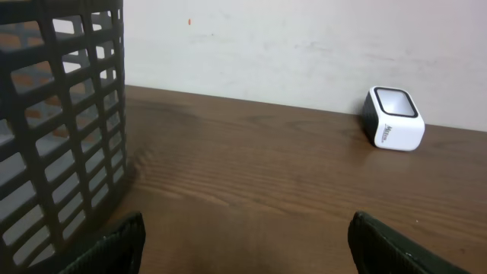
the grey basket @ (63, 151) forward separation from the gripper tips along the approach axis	85mm
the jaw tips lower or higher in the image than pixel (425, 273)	Higher
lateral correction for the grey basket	Left by 133mm
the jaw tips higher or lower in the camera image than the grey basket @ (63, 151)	Lower
